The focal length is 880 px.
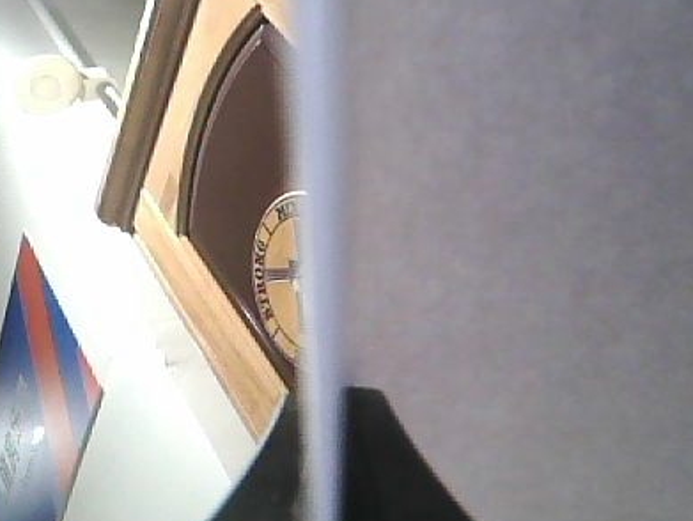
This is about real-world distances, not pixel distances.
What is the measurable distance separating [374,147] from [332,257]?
0.028 m

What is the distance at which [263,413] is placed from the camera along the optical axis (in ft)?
3.292

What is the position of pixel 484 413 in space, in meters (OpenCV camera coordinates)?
(0.034, 0.038, 0.221)

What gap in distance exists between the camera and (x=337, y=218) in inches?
8.86

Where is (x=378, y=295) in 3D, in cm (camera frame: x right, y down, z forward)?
(0.7, 0.8, 20.7)

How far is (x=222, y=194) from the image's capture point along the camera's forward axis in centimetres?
100.2

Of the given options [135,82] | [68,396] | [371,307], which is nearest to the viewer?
[371,307]

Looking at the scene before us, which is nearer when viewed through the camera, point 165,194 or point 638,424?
point 638,424

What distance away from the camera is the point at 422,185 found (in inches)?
8.32

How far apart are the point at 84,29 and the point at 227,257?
944 millimetres

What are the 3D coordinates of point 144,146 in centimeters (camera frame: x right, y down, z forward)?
(-26.3, -14.9, 113.2)

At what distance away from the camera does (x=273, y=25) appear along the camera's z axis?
88.6 cm

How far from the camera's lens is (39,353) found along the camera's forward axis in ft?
5.160

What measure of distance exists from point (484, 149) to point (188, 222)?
2.909ft

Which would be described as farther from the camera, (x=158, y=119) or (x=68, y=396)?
(x=68, y=396)

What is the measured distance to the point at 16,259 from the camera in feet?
5.222

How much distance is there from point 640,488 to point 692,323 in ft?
0.155

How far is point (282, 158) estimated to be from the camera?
91.6cm

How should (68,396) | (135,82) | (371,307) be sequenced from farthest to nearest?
(68,396)
(135,82)
(371,307)

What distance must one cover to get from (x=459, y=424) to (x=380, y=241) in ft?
0.164

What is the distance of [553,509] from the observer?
228 mm

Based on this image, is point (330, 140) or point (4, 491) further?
point (4, 491)

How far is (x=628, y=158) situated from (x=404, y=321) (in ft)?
0.230
